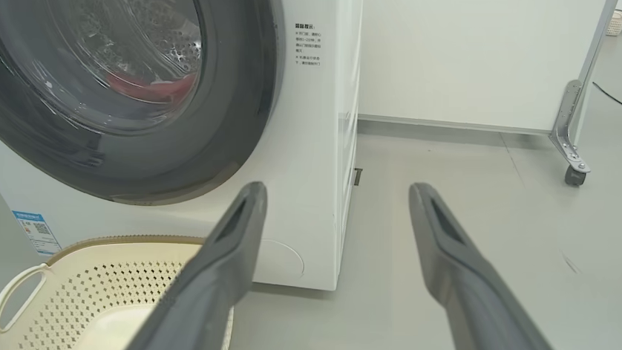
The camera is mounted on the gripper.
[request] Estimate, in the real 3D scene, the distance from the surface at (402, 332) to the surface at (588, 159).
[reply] 85.6 cm.
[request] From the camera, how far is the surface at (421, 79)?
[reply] 100.5 cm.
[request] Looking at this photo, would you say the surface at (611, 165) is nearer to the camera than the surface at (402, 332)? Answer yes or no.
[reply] No.
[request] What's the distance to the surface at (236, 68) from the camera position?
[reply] 39.9 cm.
